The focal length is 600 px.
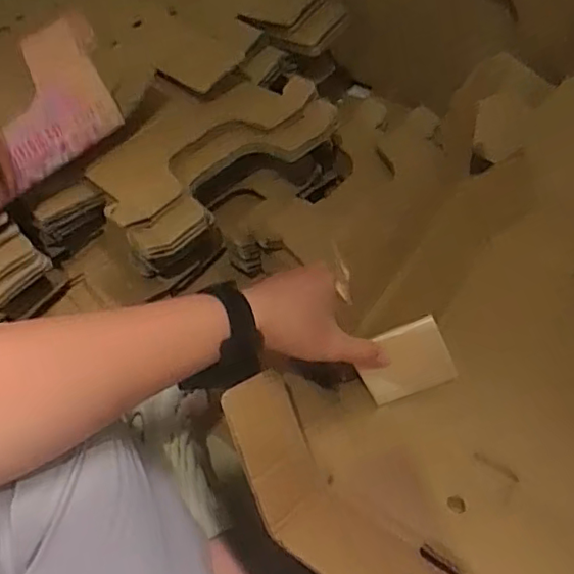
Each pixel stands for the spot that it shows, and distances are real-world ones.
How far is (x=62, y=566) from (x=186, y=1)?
0.806m

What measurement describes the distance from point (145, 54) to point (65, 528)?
2.254ft

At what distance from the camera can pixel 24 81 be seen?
0.931 metres

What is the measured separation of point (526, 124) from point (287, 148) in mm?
283

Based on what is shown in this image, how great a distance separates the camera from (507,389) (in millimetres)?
577

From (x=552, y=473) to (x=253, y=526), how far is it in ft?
0.893

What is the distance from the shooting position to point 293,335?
460mm

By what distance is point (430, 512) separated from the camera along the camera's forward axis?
1.630 feet

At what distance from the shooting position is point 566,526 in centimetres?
49.1

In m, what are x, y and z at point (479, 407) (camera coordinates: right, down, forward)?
(0.178, 0.111, 0.563)

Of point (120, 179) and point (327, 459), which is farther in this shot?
point (120, 179)

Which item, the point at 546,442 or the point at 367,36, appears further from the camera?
the point at 367,36

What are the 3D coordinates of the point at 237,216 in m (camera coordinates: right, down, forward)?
(-0.062, -0.088, 0.743)

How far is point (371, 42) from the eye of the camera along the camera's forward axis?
0.957m

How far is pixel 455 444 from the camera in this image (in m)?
0.536

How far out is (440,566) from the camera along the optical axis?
0.464 m

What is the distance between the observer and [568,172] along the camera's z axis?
675 millimetres

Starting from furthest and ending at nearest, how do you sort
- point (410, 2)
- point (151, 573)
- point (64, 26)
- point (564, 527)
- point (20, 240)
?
point (410, 2) → point (20, 240) → point (64, 26) → point (564, 527) → point (151, 573)

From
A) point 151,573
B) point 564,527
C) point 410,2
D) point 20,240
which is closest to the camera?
point 151,573

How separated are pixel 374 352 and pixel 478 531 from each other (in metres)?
0.162

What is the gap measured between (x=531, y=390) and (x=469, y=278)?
0.412 feet

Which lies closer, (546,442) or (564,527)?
(564,527)

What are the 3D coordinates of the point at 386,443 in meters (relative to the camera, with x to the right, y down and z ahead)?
(0.088, 0.139, 0.538)
